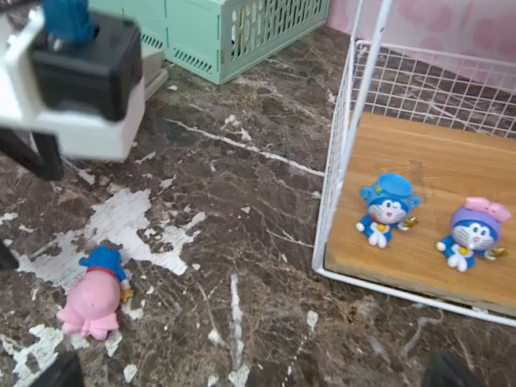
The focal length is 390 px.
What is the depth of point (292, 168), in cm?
35.1
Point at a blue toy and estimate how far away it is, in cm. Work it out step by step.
Position in the image: (390, 196)
Edge pixels: (358, 230), (412, 186)
Size in pixels = √((412 - 358)² + (230 - 186)²) = 70 px
Physical size ≈ 4.8 cm
Distance from the camera = focal length × physical size / size in pixels = 390 × 4.8 / 70 = 26.7 cm
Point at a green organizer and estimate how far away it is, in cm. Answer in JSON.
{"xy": [217, 37], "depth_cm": 41.3}
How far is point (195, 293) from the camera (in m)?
0.25
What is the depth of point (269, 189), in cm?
32.8
